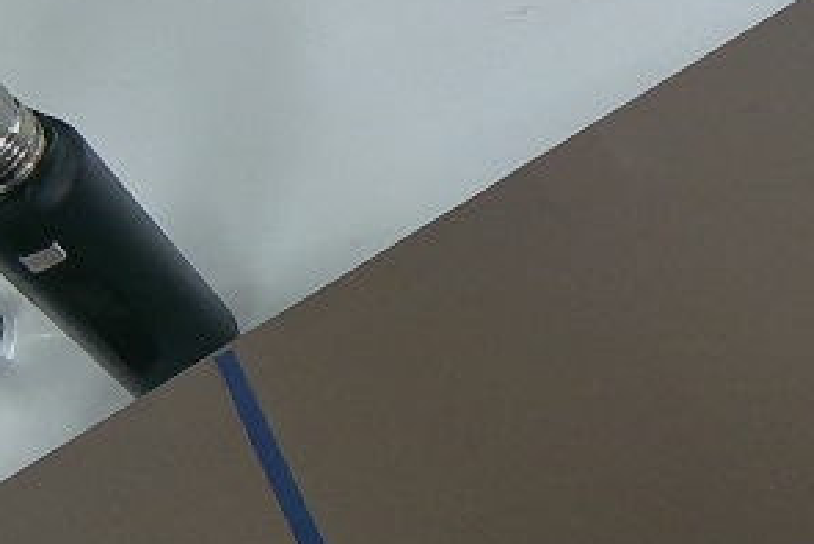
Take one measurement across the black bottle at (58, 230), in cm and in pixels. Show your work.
Real size ~ 6.5 cm
Opposite edges: (10, 279), (111, 178)
Size in the image = sqrt((111 - 10)**2 + (279 - 178)**2) = 143 px
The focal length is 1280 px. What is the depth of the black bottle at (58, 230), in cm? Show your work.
Depth = focal length * real size / size in the image = 1280 * 6.5 / 143 = 58.2 cm
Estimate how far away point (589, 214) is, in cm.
60.7
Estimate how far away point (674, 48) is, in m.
0.793
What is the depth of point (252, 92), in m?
0.851
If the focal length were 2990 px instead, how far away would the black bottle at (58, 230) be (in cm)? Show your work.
Depth = focal length * real size / size in the image = 2990 * 6.5 / 143 = 135.9 cm
